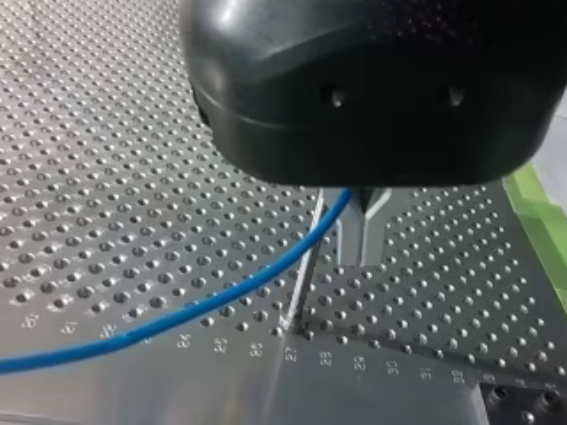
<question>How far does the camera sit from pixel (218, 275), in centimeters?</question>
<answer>34.7 centimeters or so.</answer>
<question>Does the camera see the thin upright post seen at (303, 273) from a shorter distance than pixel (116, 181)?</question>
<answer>yes</answer>
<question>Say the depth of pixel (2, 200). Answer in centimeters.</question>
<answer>Pixel (2, 200) sits about 36.4 centimeters away.</answer>
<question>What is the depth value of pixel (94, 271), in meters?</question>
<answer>It's 0.333 meters away.</answer>
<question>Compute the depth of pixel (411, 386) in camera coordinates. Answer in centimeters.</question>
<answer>Depth: 29.8 centimeters.</answer>
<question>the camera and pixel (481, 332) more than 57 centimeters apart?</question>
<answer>no</answer>
